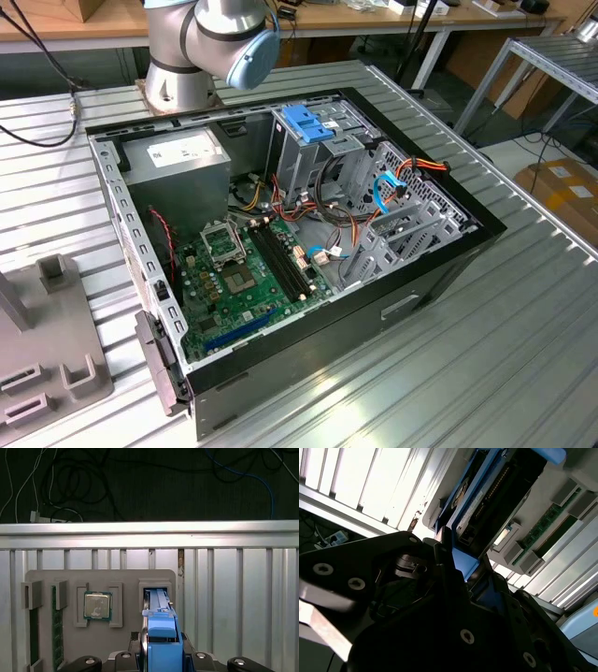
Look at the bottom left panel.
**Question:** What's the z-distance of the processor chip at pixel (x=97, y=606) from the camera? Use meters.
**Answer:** Around 0.27 m.

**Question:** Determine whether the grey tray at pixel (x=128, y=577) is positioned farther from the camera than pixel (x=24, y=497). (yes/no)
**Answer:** no

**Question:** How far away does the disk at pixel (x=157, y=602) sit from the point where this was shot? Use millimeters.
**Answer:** Approximately 180 mm.

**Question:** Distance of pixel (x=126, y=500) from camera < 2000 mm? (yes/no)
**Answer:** yes

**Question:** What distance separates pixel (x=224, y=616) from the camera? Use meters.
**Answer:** Its depth is about 0.29 m.

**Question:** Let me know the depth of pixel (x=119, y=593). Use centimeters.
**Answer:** It's 27 cm away.

